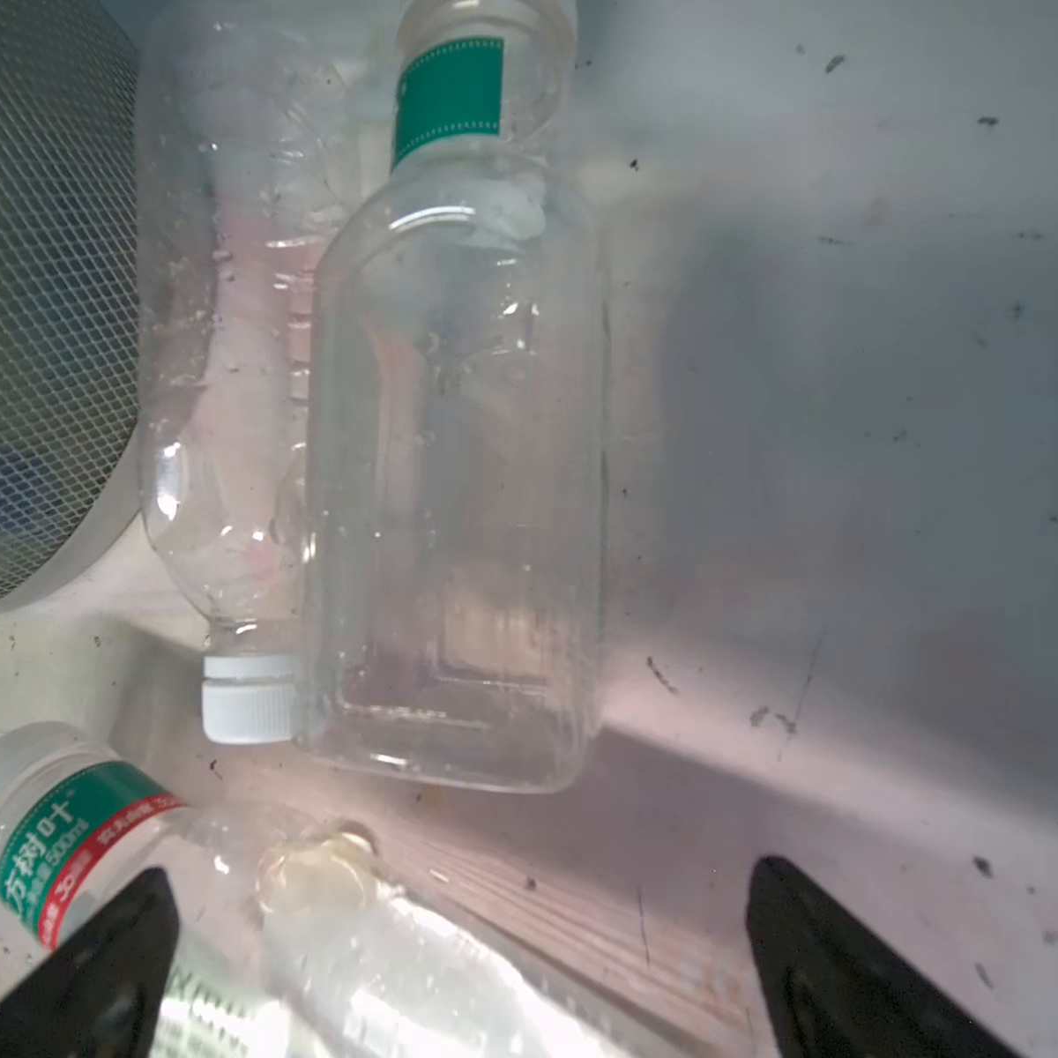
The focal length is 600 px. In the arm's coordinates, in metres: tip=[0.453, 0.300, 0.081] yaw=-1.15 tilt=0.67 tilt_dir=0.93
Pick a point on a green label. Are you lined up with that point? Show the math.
Green label: pixel (450, 82)
Spot straight below the gripper: (536, 791)
Gap right in the picture ≈ -0.003 m
Gap up in the picture ≈ 0.140 m
Picture right, in the arm's axes = (cos(yaw), sin(yaw)) = (cos(-1.15), sin(-1.15)) = (0.408, -0.913)
Picture up, in the arm's axes = (-sin(yaw), cos(yaw)) = (0.913, 0.408)
Move = gap right × picture right + gap up × picture up = -0.003 × (0.408, -0.913) + 0.140 × (0.913, 0.408) = (0.127, 0.060) m
New position = tip + move = (0.453, 0.300) + (0.127, 0.060) = (0.580, 0.360) m
Distance to move = √(0.127² + 0.060²) = 0.140 m
Lined up (within 0.02 m)? 0.140 ≥ 0.02, so no
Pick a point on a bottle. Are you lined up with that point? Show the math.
Bottle: pixel (62, 821)
Spot straight below the gripper: (536, 791)
Gap right in the picture ≈ -0.111 m
Gap up in the picture ≈ -0.006 m
Picture right, in the arm's axes = (cos(yaw), sin(yaw)) = (cos(-1.15), sin(-1.15)) = (0.408, -0.913)
Picture up, in the arm's axes = (-sin(yaw), cos(yaw)) = (0.913, 0.408)
Move = gap right × picture right + gap up × picture up = -0.111 × (0.408, -0.913) + (-0.006) × (0.913, 0.408) = (-0.051, 0.099) m
New position = tip + move = (0.453, 0.300) + (-0.051, 0.099) = (0.402, 0.399) m
Distance to move = √((-0.051)² + 0.099²) = 0.111 m
Lined up (within 0.02 m)? 0.111 ≥ 0.02, so no
